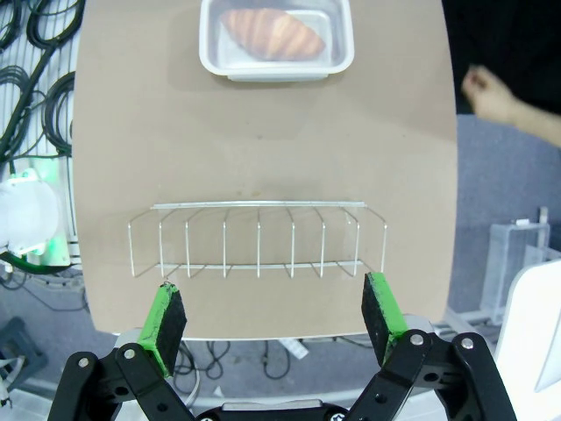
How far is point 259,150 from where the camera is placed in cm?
43.3

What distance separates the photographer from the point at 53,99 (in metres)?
0.531

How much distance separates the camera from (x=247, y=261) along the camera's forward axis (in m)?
0.446

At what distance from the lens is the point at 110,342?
58.63 inches

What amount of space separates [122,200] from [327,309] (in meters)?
0.346

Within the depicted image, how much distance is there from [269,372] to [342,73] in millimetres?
1536

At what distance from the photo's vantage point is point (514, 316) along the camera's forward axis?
19.97 inches

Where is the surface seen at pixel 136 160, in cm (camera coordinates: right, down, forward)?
(-21.8, -8.3, 43.0)

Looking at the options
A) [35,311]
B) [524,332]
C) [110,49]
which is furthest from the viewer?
[35,311]

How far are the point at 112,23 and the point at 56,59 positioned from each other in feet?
0.811

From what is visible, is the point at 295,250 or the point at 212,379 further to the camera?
the point at 212,379

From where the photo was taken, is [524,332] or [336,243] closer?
[336,243]

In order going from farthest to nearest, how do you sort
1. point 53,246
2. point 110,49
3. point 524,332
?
point 53,246
point 524,332
point 110,49

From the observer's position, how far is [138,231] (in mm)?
439

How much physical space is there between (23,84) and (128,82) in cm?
37.6

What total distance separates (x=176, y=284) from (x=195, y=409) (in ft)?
5.091

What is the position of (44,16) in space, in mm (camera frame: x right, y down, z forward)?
(-608, -506, 516)

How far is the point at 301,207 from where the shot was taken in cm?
44.1

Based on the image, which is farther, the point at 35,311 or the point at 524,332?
the point at 35,311

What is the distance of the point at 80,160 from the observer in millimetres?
427

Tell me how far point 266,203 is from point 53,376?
2129 mm

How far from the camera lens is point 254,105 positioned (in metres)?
0.428

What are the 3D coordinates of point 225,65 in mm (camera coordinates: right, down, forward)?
(-86, -220, 424)
